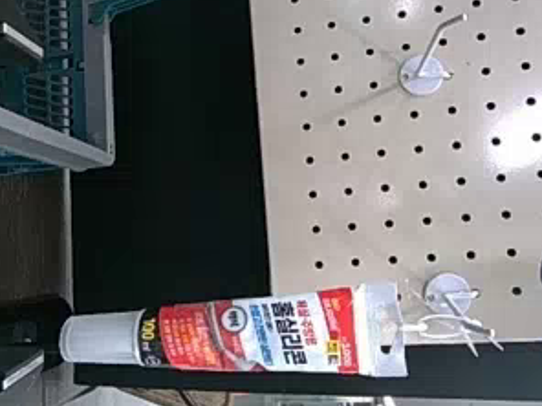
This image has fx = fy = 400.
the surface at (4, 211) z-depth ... 41.2 centimetres
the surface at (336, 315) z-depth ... 21.7 centimetres
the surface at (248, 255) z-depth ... 44.4 centimetres
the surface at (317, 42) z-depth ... 35.4 centimetres
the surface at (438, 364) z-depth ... 39.7 centimetres
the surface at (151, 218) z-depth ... 46.3 centimetres
